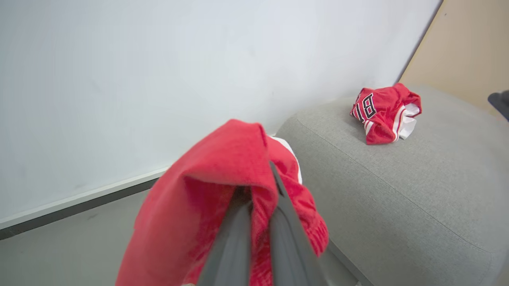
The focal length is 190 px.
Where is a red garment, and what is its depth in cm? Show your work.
Location: (386, 104)
Edge pixels: (356, 118), (421, 109)
Apparent size = sqrt((421 - 356)^2 + (118 - 109)^2) = 66 px
Real size: about 15.7 cm
Depth = focal length * real size / apparent size = 190 * 15.7 / 66 = 45.2 cm
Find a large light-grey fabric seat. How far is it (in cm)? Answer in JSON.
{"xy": [410, 195], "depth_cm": 37.6}
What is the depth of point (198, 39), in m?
0.491
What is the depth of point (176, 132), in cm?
61.4
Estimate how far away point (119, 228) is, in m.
0.556
